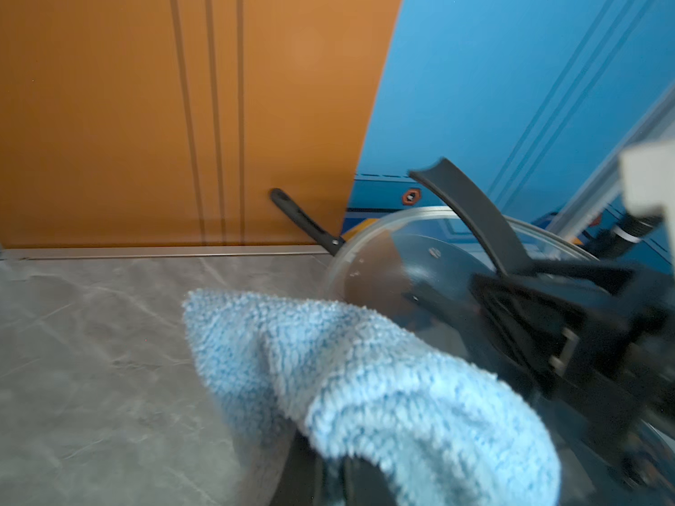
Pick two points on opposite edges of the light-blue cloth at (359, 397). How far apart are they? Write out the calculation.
True span ≈ 10.7 cm
Endpoints: (184, 317), (558, 488)
Apparent span = sqrt((558 - 184)^2 + (488 - 317)^2) = 411 px
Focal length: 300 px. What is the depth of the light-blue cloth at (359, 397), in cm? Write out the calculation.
Depth = focal length * true span / apparent span = 300 * 10.7 / 411 = 7.8 cm
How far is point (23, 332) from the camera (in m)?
0.416
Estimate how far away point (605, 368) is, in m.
0.145
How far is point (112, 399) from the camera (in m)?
0.384
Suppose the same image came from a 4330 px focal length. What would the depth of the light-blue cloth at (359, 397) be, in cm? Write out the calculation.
Depth = focal length * true span / apparent span = 4330 * 10.7 / 411 = 112.7 cm
